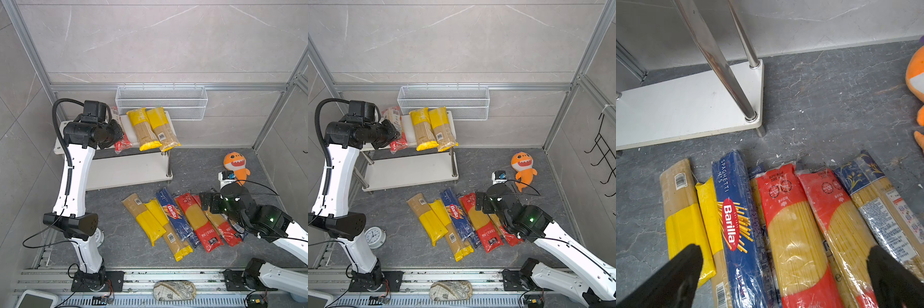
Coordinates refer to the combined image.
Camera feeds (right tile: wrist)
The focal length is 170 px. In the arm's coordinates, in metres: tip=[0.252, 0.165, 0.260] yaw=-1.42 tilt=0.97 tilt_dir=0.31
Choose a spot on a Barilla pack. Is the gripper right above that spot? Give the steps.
Barilla pack: at (732, 226)
Spot straight below the gripper: (810, 250)
Error right in the picture ≈ -0.127 m
Error up in the picture ≈ 0.035 m
Picture right, in the arm's axes = (cos(yaw), sin(yaw)) = (cos(-1.42), sin(-1.42)) = (0.150, -0.989)
Picture up, in the arm's axes = (-sin(yaw), cos(yaw)) = (0.989, 0.150)
Move = error right * picture right + error up * picture up = -0.127 * (0.150, -0.989) + 0.035 * (0.989, 0.150) = (0.016, 0.131) m
Goal = tip + move = (0.252, 0.165) + (0.016, 0.131) = (0.268, 0.296) m
Length of the move = sqrt(0.016^2 + 0.131^2) = 0.132 m
Lined up (within 0.02 m)? 0.132 >= 0.02, so no
